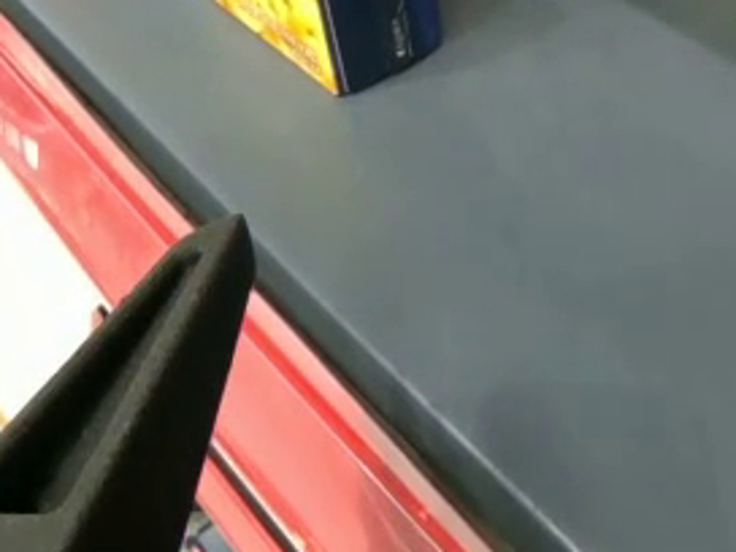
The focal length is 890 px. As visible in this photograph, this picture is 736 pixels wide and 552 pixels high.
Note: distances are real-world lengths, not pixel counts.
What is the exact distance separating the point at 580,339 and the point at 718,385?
0.029 metres

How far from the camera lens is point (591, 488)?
154 mm

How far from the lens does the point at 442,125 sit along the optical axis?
0.734ft

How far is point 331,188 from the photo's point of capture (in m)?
0.214

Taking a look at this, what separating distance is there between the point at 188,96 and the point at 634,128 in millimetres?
116

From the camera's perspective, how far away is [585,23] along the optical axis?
0.818 ft

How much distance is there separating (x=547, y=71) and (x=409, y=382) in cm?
10.3

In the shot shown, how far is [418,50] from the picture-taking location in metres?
0.239

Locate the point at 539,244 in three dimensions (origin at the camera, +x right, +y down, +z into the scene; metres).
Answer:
(0.038, -0.007, 0.194)

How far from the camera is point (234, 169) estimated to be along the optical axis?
0.731 ft

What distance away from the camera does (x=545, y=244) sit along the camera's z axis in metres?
0.193

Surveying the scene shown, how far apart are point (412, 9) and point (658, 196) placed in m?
0.082

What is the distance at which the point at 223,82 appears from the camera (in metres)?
0.245

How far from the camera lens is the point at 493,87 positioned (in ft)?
0.760

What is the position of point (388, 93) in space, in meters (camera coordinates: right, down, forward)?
(0.006, -0.048, 0.234)

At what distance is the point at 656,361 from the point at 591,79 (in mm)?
92

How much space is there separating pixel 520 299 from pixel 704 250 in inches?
1.69

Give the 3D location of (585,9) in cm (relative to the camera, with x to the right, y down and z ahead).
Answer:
(6.4, -7.9, 25.4)
